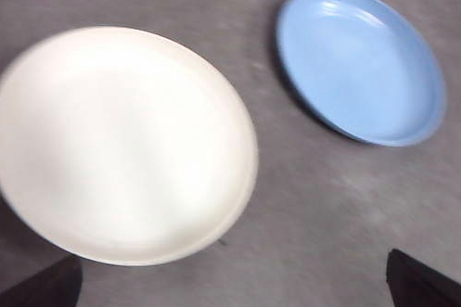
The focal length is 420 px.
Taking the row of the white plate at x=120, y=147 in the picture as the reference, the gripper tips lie below it.
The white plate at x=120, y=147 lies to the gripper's left.
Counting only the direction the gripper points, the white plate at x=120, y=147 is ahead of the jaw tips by 9 inches.
